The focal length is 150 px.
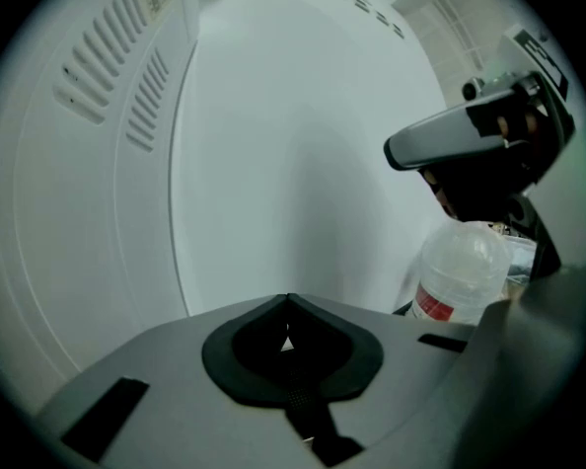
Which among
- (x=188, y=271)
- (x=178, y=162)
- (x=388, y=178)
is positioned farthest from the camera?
(x=388, y=178)

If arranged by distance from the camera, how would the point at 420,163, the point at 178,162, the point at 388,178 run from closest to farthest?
the point at 420,163 → the point at 178,162 → the point at 388,178

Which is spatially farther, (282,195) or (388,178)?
(388,178)

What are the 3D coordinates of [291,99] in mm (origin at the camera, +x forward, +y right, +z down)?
(195, -1, -227)

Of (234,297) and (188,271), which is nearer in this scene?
(188,271)

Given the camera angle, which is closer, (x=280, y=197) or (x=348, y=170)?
(x=280, y=197)

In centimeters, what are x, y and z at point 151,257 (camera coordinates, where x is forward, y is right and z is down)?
(14.0, -17.4, 3.1)

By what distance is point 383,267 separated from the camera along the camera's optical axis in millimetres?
347

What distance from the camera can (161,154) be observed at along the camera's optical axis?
13.8 cm

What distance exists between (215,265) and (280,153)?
0.654 ft

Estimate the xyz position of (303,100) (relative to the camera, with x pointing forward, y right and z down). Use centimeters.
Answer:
(20.2, 2.0, -23.2)

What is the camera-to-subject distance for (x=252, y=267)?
230 mm

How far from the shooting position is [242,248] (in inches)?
8.63

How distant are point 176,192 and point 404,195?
0.49 meters

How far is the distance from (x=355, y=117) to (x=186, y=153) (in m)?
0.32

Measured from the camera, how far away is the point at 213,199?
19.2cm

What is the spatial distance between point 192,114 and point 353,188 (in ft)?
0.99

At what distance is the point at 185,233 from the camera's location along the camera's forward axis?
0.19 meters

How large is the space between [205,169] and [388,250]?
419 millimetres

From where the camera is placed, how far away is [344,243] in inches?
11.21

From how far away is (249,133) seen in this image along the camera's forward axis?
0.617ft

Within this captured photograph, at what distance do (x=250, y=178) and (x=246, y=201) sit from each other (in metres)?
0.04

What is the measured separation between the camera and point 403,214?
1.121 ft
